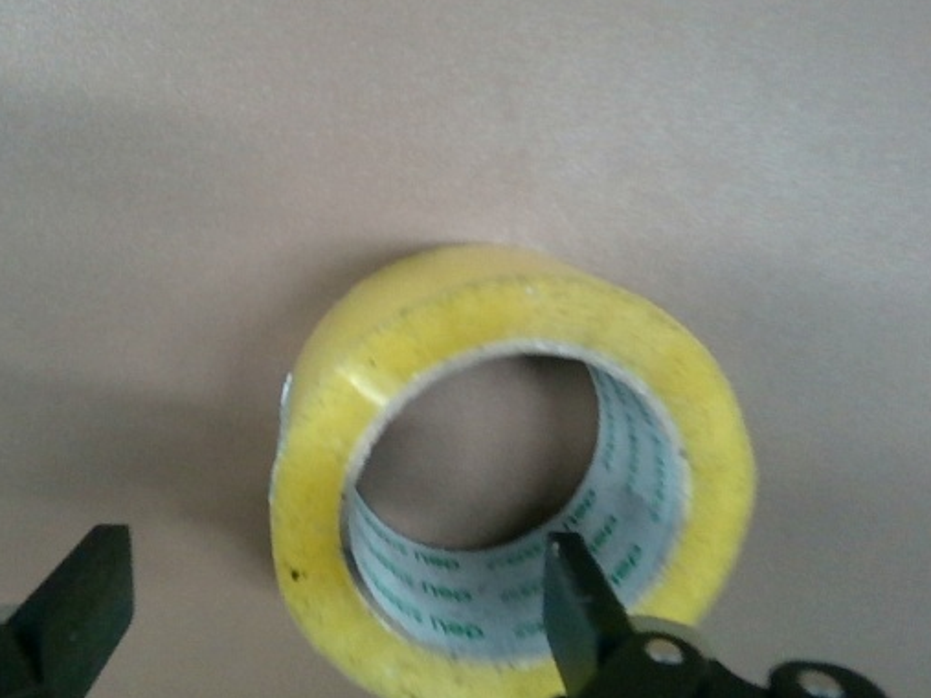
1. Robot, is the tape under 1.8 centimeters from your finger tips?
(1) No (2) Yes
1
